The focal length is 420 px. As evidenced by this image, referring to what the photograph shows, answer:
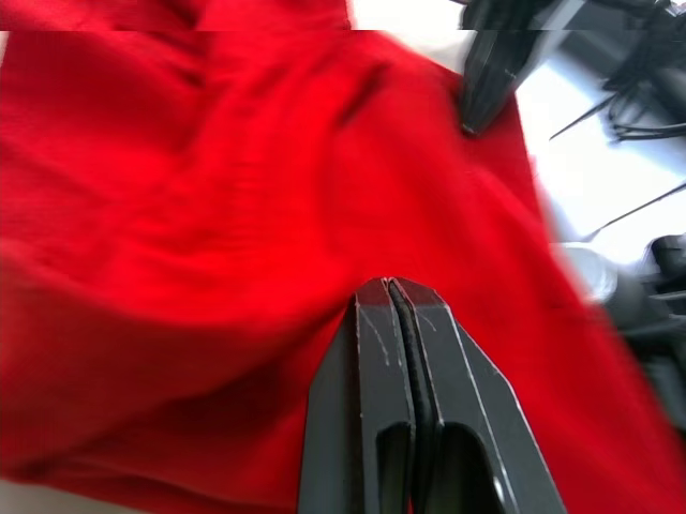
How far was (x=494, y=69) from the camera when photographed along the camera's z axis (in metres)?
0.186

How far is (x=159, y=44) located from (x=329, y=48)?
2.73 inches

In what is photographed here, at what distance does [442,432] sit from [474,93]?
16.9cm

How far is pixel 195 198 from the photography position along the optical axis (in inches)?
4.75

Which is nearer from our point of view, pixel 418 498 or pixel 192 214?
pixel 418 498

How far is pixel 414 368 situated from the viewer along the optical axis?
0.218 ft

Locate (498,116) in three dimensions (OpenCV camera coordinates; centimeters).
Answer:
(7.0, -6.3, 18.8)

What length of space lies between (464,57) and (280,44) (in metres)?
0.083

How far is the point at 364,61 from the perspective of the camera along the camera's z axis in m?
0.179

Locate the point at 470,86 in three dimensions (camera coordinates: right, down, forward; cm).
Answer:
(5.7, -7.6, 18.9)

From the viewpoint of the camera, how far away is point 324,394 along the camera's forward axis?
63 mm

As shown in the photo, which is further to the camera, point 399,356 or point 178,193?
point 178,193

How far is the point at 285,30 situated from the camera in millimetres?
183

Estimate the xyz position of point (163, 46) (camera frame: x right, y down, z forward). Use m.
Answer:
(-0.065, -0.076, 0.152)

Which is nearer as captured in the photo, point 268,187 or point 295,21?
point 268,187

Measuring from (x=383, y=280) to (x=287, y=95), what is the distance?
10.5cm

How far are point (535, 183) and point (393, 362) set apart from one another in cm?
13.2

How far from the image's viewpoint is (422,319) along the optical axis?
0.072m

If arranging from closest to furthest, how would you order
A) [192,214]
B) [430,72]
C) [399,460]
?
1. [399,460]
2. [192,214]
3. [430,72]

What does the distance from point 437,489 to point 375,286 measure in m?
0.036

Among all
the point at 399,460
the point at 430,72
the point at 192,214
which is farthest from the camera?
the point at 430,72

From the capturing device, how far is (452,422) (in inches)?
2.26

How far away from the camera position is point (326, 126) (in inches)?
6.09
